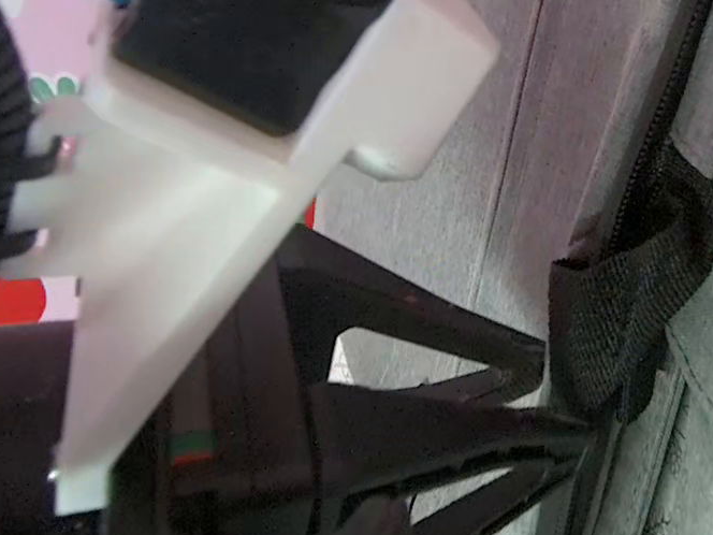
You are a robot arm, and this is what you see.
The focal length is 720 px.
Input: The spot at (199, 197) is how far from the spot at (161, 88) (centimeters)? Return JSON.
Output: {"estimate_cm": 1.4}
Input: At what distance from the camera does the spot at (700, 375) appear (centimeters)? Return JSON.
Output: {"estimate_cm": 15.2}
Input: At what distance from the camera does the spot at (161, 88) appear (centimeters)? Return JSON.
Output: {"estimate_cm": 10.4}
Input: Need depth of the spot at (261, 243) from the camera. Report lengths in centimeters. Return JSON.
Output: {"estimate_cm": 10.6}
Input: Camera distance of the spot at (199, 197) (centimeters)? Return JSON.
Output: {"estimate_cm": 10.9}
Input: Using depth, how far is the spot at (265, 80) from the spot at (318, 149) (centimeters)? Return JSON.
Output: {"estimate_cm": 1.1}
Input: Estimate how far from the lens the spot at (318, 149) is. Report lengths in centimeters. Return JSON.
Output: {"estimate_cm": 10.5}
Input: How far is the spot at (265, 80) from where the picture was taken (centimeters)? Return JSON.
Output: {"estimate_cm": 10.4}
